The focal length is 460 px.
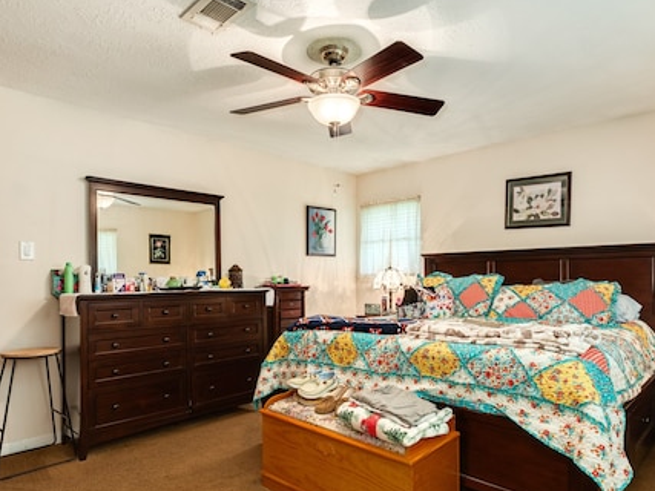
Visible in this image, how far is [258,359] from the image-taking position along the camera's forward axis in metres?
4.09

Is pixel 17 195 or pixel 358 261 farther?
pixel 358 261

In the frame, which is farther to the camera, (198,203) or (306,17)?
(198,203)

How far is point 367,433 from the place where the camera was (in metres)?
2.05

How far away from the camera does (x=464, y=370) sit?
227cm

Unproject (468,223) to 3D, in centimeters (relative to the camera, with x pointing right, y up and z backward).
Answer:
(146, 22, -474)

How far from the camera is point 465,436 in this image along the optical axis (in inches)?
88.4

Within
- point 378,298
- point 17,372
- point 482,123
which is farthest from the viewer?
point 378,298

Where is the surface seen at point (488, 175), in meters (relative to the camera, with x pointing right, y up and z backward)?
(1.61, 0.69, -4.63)

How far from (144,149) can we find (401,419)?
318cm

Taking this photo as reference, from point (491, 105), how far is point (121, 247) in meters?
3.11

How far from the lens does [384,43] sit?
2646 millimetres

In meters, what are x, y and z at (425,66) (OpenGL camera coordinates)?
(0.61, 1.10, -2.93)

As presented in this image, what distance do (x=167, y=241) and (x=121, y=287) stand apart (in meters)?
0.62

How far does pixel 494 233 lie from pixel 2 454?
438 cm

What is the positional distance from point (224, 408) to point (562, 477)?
280 cm

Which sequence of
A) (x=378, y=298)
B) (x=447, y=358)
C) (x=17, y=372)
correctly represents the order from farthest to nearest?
1. (x=378, y=298)
2. (x=17, y=372)
3. (x=447, y=358)

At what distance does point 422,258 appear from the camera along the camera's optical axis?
5.06 metres

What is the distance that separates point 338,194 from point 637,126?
10.1ft

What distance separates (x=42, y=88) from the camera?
11.0 feet

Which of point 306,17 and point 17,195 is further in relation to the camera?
point 17,195

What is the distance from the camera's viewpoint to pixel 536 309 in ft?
11.2

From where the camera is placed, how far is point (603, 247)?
3.66 metres
